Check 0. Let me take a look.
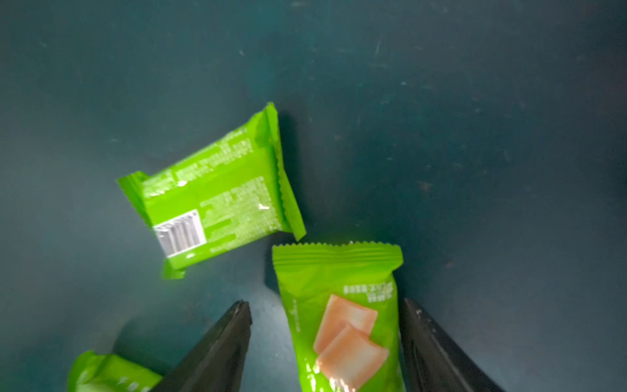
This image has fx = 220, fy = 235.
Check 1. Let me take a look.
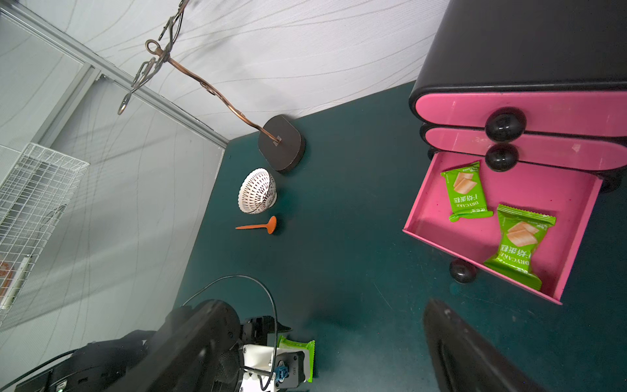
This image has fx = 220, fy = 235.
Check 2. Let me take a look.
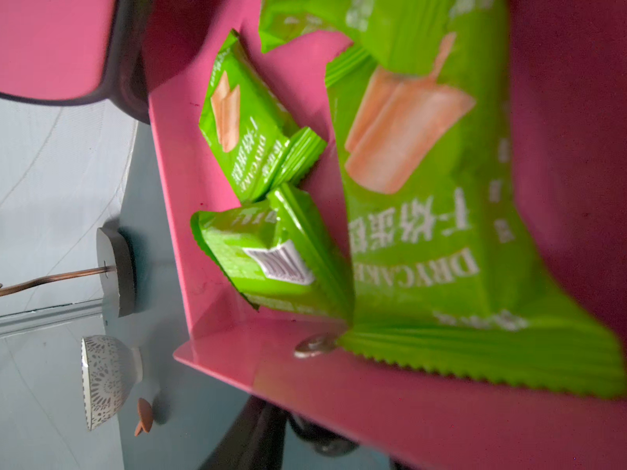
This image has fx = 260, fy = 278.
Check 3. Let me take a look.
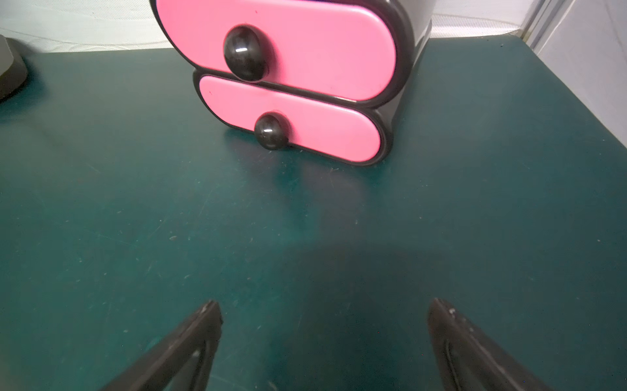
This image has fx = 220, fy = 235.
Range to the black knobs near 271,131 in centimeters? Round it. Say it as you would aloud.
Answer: Eighteen centimetres.
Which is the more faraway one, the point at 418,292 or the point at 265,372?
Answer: The point at 418,292.
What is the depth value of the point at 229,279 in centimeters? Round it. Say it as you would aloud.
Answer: Sixteen centimetres.
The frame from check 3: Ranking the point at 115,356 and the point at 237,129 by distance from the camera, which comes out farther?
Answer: The point at 237,129.
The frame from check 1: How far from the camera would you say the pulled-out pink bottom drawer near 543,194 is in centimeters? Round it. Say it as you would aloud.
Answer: Twenty-nine centimetres.
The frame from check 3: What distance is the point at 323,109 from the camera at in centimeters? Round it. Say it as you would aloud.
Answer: Sixteen centimetres.
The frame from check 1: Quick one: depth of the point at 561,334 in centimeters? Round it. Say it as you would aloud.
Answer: Twenty-four centimetres.
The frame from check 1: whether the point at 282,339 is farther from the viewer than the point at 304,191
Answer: No.
